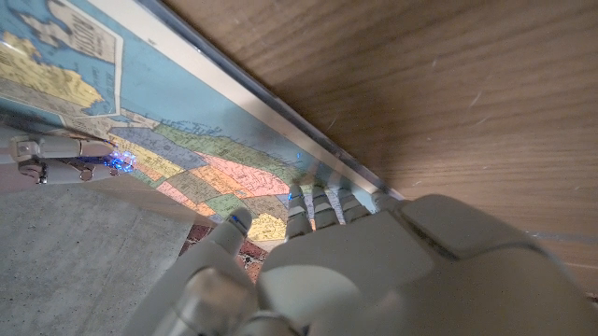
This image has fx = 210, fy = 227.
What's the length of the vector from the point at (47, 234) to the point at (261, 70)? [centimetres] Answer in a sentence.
Going straight from the point at (47, 234) to the point at (261, 70) covers 88.9 cm.

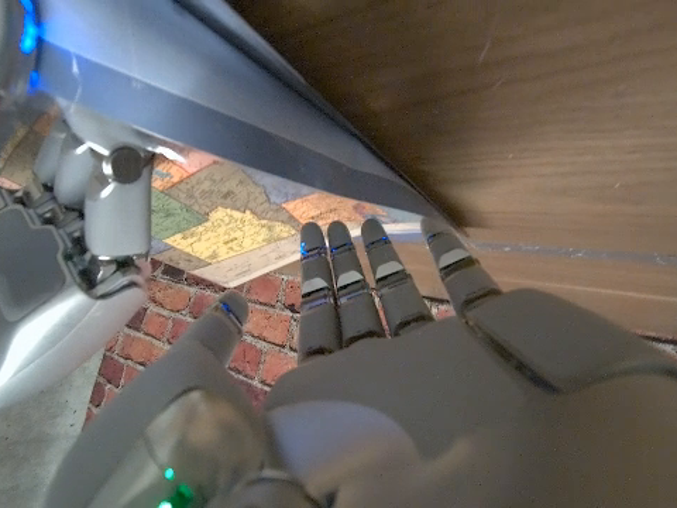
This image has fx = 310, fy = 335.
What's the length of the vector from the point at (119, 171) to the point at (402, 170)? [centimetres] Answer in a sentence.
Going straight from the point at (119, 171) to the point at (402, 170) covers 14.0 cm.

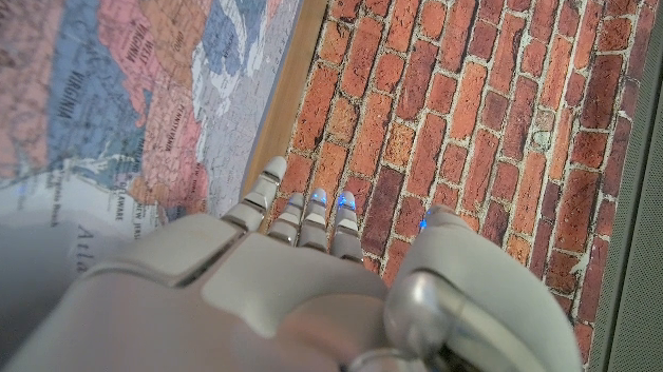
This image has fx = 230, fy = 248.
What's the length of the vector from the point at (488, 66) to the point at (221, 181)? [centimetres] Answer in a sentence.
Going straight from the point at (488, 66) to the point at (221, 181) covers 64.0 cm.

